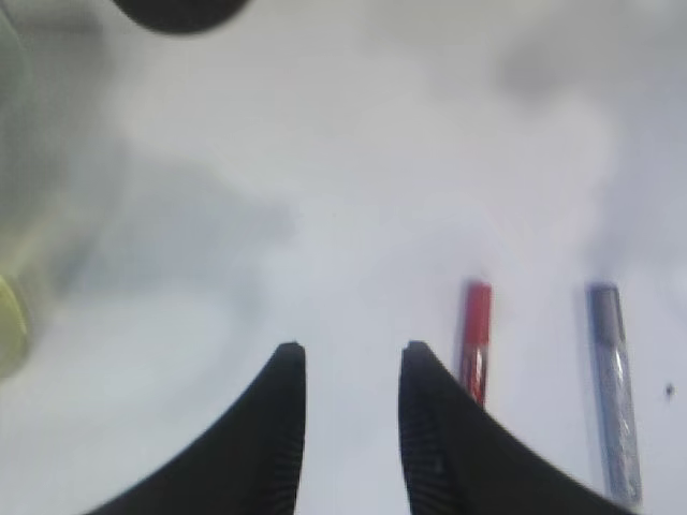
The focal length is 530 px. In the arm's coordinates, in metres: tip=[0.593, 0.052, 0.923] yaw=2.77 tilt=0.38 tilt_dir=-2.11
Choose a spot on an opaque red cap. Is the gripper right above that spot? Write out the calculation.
Opaque red cap: pixel (478, 303)
Spot straight below the gripper: (329, 301)
Offset right in the image ≈ 0.077 m
Offset up in the image ≈ 0.001 m
Image right, in the arm's axes = (cos(yaw), sin(yaw)) = (cos(2.77), sin(2.77)) = (-0.932, 0.363)
Image up, in the arm's axes = (-sin(yaw), cos(yaw)) = (-0.363, -0.932)
Move = offset right × image right + offset up × image up = 0.077 × (-0.932, 0.363) + 0.001 × (-0.363, -0.932) = (-0.072, 0.027) m
Goal = tip + move = (0.593, 0.052) + (-0.072, 0.027) = (0.521, 0.079) m
Distance to move = √((-0.072)² + 0.027²) = 0.077 m
Lined up (within 0.02 m)? 0.077 ≥ 0.02, so no
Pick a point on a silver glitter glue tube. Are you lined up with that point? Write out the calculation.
Silver glitter glue tube: pixel (614, 385)
Spot straight below the gripper: (329, 301)
Offset right in the image ≈ 0.149 m
Offset up in the image ≈ -0.042 m
Image right, in the arm's axes = (cos(yaw), sin(yaw)) = (cos(2.77), sin(2.77)) = (-0.932, 0.363)
Image up, in the arm's axes = (-sin(yaw), cos(yaw)) = (-0.363, -0.932)
Move = offset right × image right + offset up × image up = 0.149 × (-0.932, 0.363) + (-0.042) × (-0.363, -0.932) = (-0.124, 0.093) m
Goal = tip + move = (0.593, 0.052) + (-0.124, 0.093) = (0.469, 0.145) m
Distance to move = √((-0.124)² + 0.093²) = 0.155 m
Lined up (within 0.02 m)? 0.155 ≥ 0.02, so no
